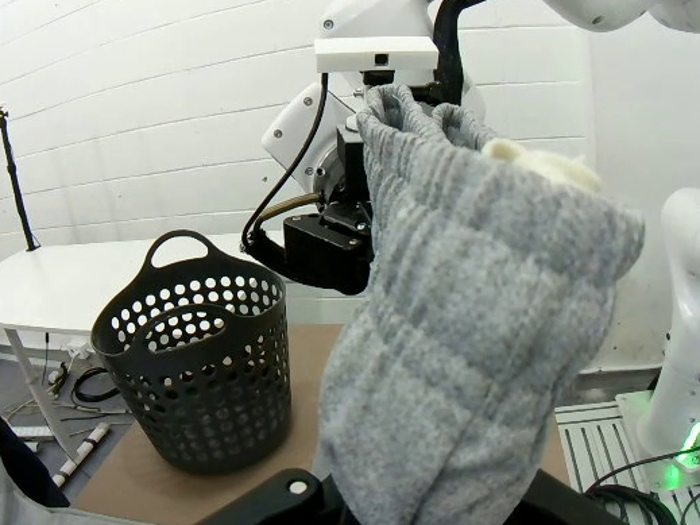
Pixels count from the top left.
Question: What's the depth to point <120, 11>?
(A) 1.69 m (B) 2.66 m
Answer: A

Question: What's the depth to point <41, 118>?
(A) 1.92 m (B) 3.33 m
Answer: A

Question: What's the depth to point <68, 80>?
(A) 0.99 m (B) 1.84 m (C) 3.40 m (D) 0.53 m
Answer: B

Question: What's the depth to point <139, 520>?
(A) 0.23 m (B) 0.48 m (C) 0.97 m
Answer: B

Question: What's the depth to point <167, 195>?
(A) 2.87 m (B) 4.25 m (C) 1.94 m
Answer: C

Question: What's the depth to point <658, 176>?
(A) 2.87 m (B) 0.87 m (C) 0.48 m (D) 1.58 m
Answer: D

